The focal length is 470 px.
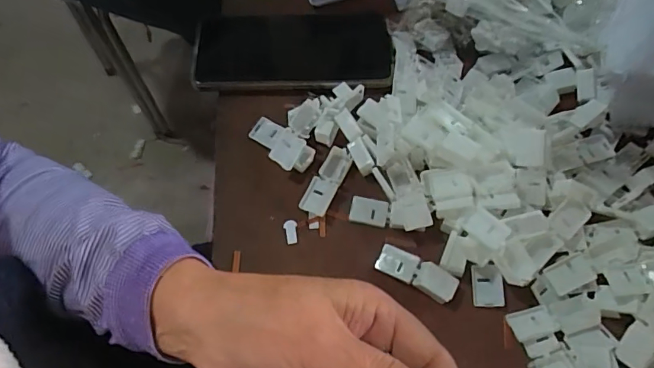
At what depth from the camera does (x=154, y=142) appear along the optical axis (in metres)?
1.26

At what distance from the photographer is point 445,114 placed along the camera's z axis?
34.7 centimetres

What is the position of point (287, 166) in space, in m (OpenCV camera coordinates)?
(-0.029, -0.013, 0.350)

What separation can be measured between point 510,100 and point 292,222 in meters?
0.18

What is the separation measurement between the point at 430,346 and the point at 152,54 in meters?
1.33

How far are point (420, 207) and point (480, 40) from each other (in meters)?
0.15

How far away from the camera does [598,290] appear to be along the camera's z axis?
313 millimetres

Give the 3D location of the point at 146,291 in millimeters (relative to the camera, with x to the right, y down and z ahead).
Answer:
(-95, 56, 248)

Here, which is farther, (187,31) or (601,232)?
(187,31)

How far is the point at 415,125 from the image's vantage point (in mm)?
342

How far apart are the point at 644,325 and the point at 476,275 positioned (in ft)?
0.33

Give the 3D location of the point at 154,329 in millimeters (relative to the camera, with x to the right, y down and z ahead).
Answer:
(-91, 77, 250)

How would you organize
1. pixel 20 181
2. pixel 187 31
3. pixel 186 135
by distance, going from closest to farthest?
pixel 20 181
pixel 187 31
pixel 186 135

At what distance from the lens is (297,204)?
13.70 inches

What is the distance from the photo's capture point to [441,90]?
0.37 m

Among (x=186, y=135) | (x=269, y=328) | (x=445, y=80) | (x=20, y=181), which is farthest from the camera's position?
(x=186, y=135)

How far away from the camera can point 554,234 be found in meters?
0.31

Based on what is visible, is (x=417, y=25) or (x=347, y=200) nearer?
(x=347, y=200)

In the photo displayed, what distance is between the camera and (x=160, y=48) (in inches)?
52.50

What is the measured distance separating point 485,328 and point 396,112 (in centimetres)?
16.3

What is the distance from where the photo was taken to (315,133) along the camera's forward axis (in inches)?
14.24

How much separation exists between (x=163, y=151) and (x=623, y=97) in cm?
114.4

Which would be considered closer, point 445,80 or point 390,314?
point 390,314
